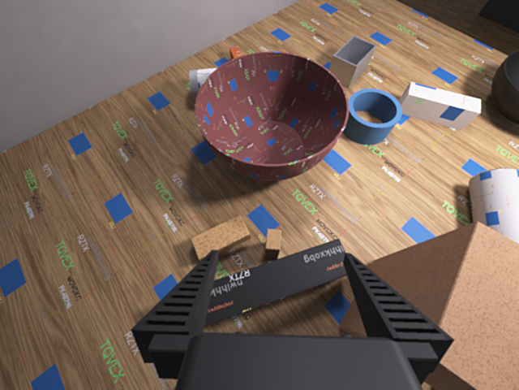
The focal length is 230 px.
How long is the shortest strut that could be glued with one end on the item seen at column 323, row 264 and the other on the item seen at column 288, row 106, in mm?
100

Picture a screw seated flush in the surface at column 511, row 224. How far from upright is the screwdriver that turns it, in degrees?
33

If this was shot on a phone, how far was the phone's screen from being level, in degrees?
25

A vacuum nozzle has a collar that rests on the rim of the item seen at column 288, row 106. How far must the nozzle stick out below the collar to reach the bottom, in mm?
109

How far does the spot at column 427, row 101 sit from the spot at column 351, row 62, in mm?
196

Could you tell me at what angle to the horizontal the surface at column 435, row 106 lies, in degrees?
90

